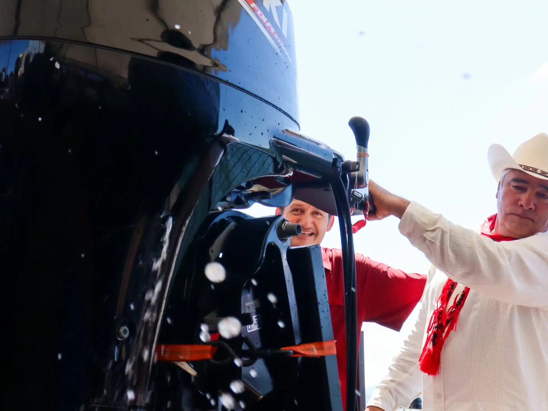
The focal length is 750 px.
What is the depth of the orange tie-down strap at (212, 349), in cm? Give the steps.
Edges: (156, 354), (335, 347)
Real size ≈ 20.3 cm
Size in the image = √((335 − 156)² + (354 − 347)²) = 179 px
Depth = focal length × real size ÷ size in the image = 750 × 20.3 ÷ 179 = 85.1 cm
